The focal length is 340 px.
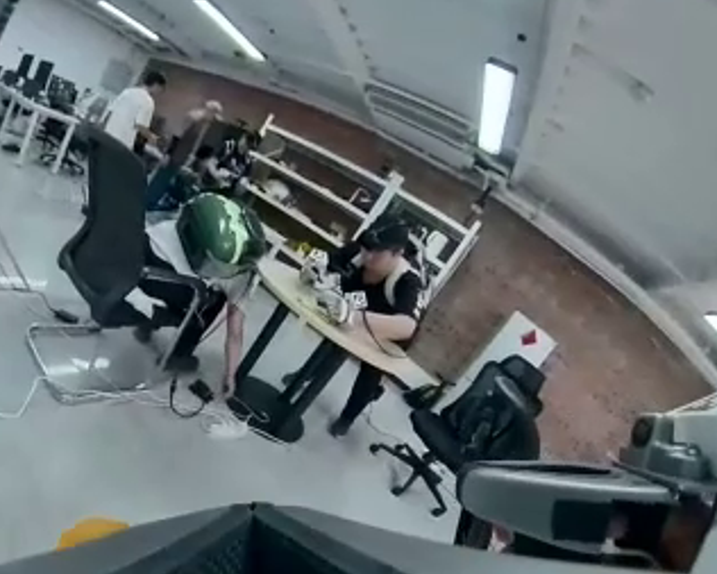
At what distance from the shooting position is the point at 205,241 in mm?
1254

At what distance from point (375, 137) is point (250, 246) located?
156.23 inches

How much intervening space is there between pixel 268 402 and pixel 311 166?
11.941 feet

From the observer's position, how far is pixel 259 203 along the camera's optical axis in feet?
15.692

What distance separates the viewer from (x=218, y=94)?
5.430 meters

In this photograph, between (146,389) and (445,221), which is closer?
(146,389)

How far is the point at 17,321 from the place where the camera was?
103.8cm

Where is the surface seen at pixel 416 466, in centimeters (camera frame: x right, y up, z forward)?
(46.9, -124.7, 231.3)

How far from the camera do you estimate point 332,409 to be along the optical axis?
2559mm

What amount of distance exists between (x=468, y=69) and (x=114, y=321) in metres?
3.406

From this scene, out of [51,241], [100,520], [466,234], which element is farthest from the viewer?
[466,234]

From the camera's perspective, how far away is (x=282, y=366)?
2.673 meters

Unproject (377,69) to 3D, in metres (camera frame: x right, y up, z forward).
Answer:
(0.336, 2.462, 3.775)

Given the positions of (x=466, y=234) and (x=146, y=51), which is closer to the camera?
(x=466, y=234)

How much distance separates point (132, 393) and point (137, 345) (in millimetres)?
430

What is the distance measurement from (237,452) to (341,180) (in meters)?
3.889

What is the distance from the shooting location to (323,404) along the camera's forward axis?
98.75 inches

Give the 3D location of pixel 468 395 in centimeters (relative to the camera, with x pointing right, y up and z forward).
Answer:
(85.5, -79.0, 258.2)

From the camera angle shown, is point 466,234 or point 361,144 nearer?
point 466,234

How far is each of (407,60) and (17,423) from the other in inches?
163.17

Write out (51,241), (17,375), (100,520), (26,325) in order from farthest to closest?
1. (51,241)
2. (26,325)
3. (17,375)
4. (100,520)

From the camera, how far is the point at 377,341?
5.542 feet

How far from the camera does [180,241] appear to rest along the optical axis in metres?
1.320
